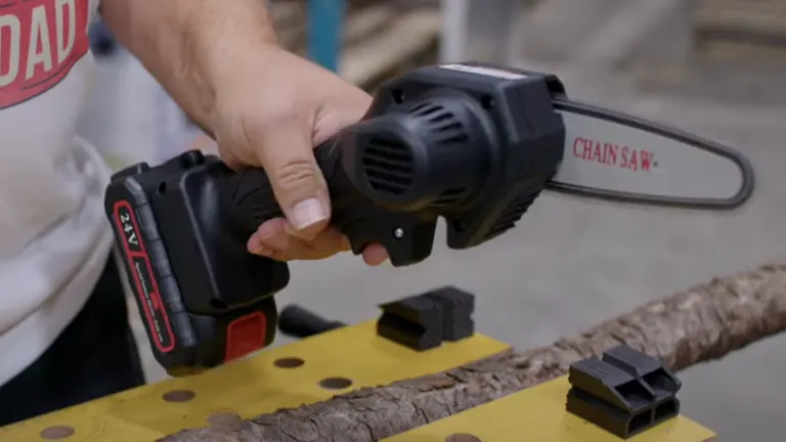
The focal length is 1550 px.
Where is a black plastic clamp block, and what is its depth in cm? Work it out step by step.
Location: (622, 391)
Opposite edges: (571, 387), (675, 397)
Span in pixels = √((675 - 571)² + (397 - 387)²) = 104 px
True span ≈ 5.4 cm
Depth = focal length × true span / span in pixels = 1550 × 5.4 / 104 = 80.5 cm
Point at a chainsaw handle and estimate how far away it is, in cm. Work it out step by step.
Location: (343, 208)
Opposite edges: (226, 179), (431, 234)
Span in pixels = √((431 - 226)² + (234 - 179)²) = 212 px
True span ≈ 10.9 cm
Depth = focal length × true span / span in pixels = 1550 × 10.9 / 212 = 79.7 cm
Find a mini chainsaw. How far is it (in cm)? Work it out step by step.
Location: (392, 195)
Opposite edges: (121, 262), (740, 155)
Span in pixels = √((740 - 121)² + (262 - 155)²) = 628 px
True span ≈ 30.2 cm
Depth = focal length × true span / span in pixels = 1550 × 30.2 / 628 = 74.5 cm
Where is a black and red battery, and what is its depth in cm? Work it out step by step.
Location: (195, 268)
Opposite edges: (136, 166), (234, 358)
Span in pixels = √((234 - 136)² + (358 - 166)²) = 216 px
True span ≈ 12.2 cm
Depth = focal length × true span / span in pixels = 1550 × 12.2 / 216 = 87.5 cm
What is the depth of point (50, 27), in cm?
83.6
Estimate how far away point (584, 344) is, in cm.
90.1
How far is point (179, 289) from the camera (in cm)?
87.9
